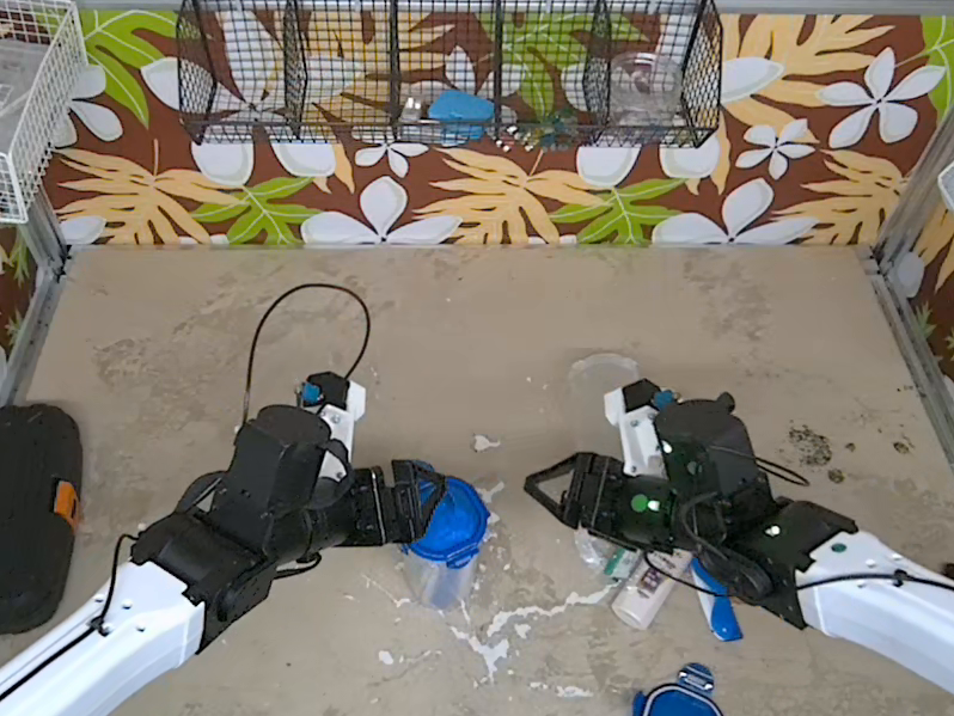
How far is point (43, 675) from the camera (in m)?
0.485
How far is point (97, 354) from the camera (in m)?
1.122
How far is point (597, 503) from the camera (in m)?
0.738
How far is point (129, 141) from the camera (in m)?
1.131
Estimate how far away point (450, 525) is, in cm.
80.5
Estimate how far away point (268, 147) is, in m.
1.144
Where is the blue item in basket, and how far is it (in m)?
(462, 110), 0.960 m
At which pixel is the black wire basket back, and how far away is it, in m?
(338, 46), 1.016 m
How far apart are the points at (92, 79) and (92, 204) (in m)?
0.213
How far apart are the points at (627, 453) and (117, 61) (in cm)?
74.1
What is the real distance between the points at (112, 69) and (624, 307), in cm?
71.6
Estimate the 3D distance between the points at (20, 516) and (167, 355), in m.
0.285
